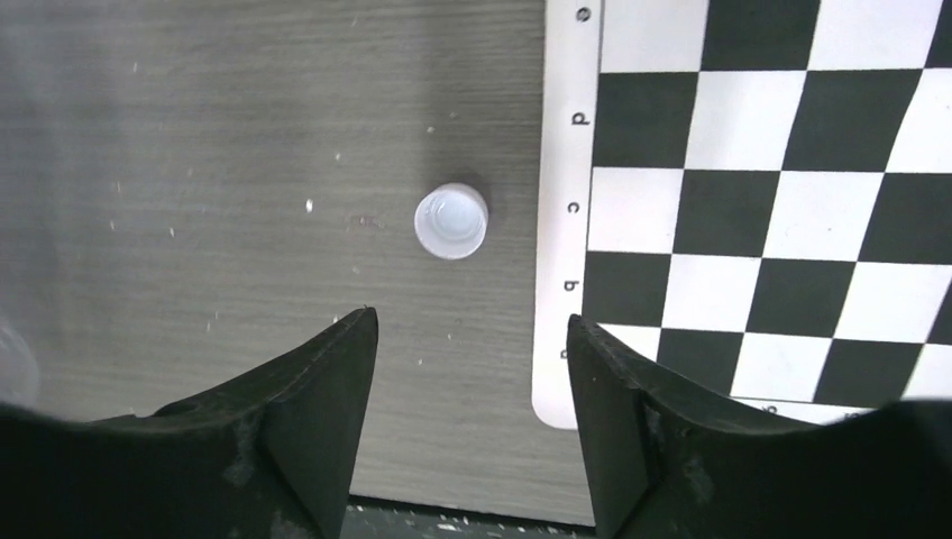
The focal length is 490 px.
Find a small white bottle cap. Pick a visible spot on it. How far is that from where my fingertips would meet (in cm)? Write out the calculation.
Where the fingertips would meet: pixel (468, 326), depth ~ 14.9 cm
Small white bottle cap: pixel (450, 219), depth ~ 21.4 cm
Ahead = object depth - fingertip depth = 21.4 - 14.9 = 6.5 cm
Right of the fingertips ~ -0.9 cm
Down from the fingertips ~ -3.9 cm
Straight-line distance = sqrt(ahead**2 + right**2 + down**2) = sqrt(6.5**2 + (-0.9)**2 + (-3.9)**2) = 7.6 cm
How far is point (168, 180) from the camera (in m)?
0.237
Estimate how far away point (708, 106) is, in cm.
18.6
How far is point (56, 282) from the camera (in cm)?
27.5
